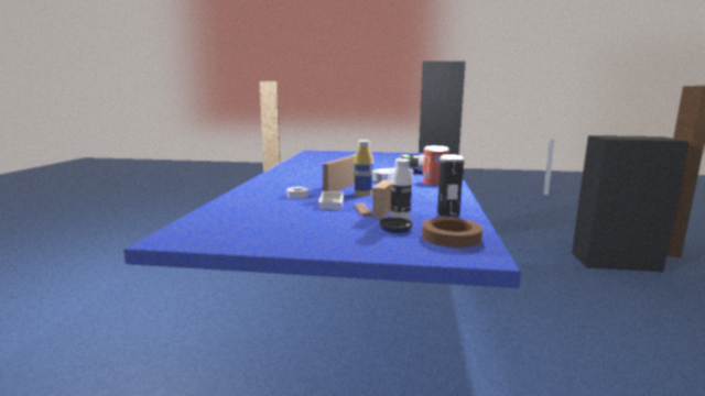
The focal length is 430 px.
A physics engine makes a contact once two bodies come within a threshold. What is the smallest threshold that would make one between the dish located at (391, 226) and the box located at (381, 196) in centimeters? 4.0 centimetres
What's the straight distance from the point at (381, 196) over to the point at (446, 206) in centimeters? 14.6 centimetres
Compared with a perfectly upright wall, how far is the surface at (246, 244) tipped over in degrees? 90°
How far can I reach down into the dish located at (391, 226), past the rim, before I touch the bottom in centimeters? 1.1 centimetres
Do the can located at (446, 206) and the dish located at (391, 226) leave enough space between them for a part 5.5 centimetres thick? yes
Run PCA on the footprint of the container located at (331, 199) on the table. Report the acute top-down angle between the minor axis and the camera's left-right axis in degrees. 1°
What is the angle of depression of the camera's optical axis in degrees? 14°
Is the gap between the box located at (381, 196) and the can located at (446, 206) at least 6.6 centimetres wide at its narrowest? yes
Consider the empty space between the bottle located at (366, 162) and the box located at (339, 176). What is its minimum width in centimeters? 5.1 centimetres
